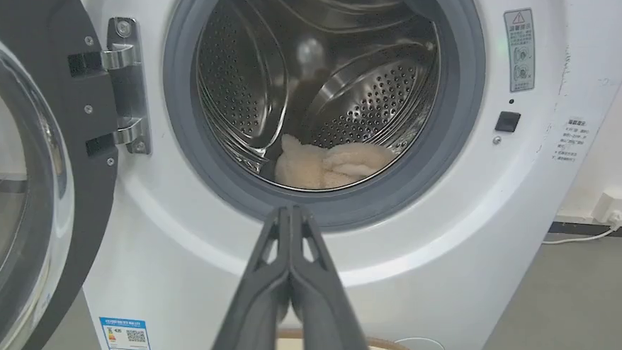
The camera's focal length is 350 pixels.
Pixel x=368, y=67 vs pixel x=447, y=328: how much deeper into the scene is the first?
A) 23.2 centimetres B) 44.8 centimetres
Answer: A
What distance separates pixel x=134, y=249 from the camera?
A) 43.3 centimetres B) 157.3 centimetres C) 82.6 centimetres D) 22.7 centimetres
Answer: A
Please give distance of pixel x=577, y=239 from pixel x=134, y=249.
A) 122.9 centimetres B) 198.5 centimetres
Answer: A
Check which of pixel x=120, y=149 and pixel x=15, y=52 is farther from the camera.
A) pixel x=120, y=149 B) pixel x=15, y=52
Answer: A
